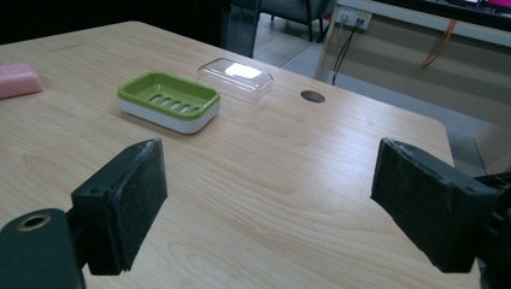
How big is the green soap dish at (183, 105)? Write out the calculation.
Actual size: about 13.4 cm
Opposite edges: (122, 85), (213, 116)
Size in the image = sqrt((213 - 122)^2 + (116 - 85)^2) = 96 px
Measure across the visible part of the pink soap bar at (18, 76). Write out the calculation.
Actual size: about 4.5 cm
Opposite edges: (17, 64), (21, 94)
Size in the image = sqrt((21 - 17)^2 + (94 - 64)^2) = 30 px
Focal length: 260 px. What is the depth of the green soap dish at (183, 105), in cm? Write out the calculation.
Depth = focal length * actual size / size in the image = 260 * 13.4 / 96 = 36.3 cm
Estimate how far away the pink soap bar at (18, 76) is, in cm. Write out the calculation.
Depth = focal length * actual size / size in the image = 260 * 4.5 / 30 = 39.0 cm
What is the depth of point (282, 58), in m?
2.46
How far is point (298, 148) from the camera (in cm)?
37.2
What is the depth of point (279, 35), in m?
3.07
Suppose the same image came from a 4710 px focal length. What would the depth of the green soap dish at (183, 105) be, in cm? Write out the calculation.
Depth = focal length * actual size / size in the image = 4710 * 13.4 / 96 = 657.4 cm
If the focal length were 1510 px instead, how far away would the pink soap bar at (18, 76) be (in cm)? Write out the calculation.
Depth = focal length * actual size / size in the image = 1510 * 4.5 / 30 = 226.5 cm
